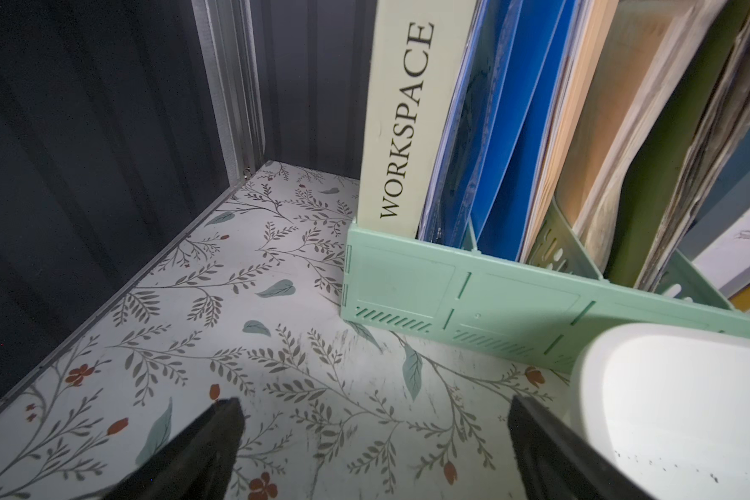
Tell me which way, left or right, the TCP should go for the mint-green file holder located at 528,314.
right
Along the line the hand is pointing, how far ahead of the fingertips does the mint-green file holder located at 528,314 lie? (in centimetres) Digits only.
9.5
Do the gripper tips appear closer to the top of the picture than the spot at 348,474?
yes
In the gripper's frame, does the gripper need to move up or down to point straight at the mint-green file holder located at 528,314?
down
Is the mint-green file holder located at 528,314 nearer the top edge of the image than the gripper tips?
yes
